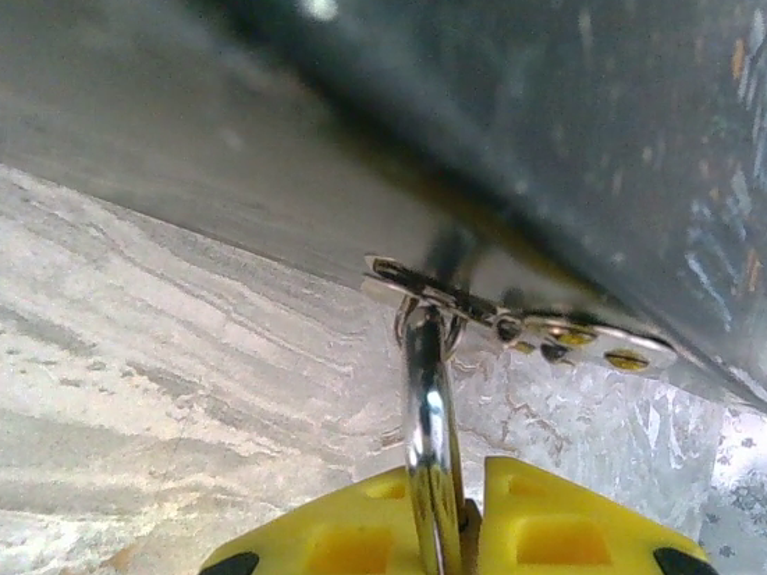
Question: L/R offset to the metal hasp @ (436, 461) from the tips?
Answer: Looks like 2 mm to the left.

